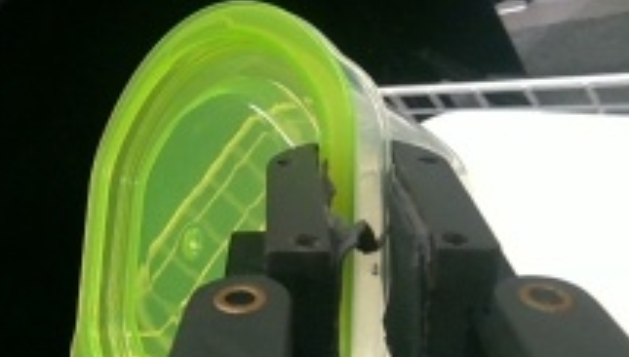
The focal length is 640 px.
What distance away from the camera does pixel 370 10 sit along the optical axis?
1528mm

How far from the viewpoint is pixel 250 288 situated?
0.078 metres

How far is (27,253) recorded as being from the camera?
114.8cm

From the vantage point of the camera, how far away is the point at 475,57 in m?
1.523

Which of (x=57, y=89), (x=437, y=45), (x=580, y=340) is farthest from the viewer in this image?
(x=437, y=45)

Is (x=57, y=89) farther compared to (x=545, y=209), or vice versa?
(x=57, y=89)

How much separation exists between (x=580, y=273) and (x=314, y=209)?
11.0cm

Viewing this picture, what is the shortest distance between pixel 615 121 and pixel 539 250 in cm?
5.1

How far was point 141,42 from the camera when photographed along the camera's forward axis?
124.5 cm

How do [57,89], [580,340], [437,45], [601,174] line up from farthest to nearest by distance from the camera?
[437,45], [57,89], [601,174], [580,340]

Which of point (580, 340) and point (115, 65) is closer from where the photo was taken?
point (580, 340)

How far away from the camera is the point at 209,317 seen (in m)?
0.072

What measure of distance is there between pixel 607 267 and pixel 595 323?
0.113 metres

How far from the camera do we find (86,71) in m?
1.184

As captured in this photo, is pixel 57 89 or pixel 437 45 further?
pixel 437 45

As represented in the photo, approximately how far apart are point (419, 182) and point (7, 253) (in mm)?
1181

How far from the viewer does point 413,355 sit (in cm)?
8.6

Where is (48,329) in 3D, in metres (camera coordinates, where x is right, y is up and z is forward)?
(-0.496, -0.280, 1.174)

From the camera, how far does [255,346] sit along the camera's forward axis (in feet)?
0.222

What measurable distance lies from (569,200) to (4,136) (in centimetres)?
110.9

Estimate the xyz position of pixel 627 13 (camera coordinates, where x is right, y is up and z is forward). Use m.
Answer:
(0.776, 0.411, 1.582)

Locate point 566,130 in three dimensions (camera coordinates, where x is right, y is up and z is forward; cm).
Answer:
(8.3, 1.6, 21.2)

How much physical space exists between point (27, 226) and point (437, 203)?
1186 mm
